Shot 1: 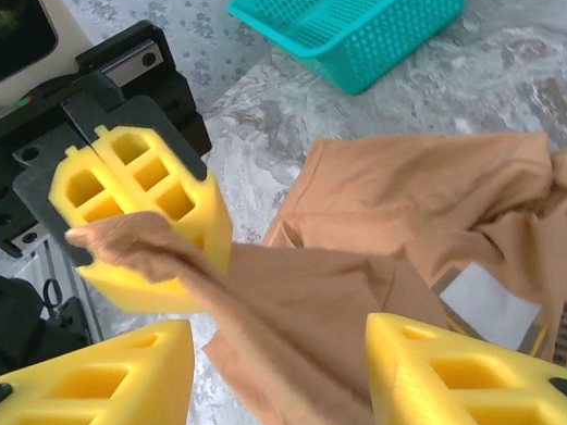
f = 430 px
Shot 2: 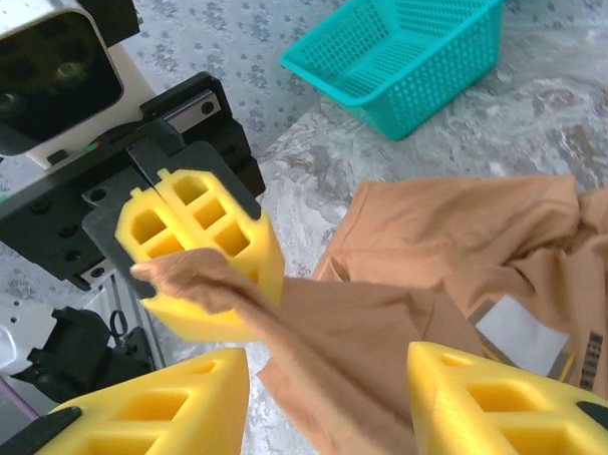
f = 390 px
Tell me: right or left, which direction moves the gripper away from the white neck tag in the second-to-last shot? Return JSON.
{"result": "left"}
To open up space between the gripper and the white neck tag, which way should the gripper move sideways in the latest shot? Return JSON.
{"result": "left"}
